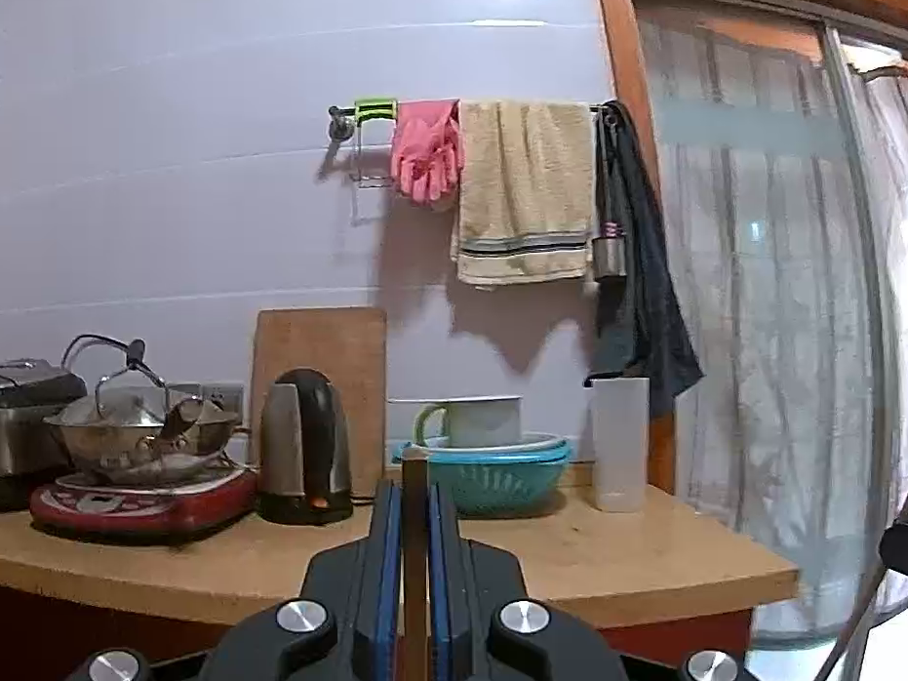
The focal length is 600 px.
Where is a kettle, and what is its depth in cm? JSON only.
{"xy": [304, 442], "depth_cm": 87.0}
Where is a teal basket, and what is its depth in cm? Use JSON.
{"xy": [499, 481], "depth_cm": 86.9}
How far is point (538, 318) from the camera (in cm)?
114.8
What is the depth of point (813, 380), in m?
1.293
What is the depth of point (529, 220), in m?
1.063
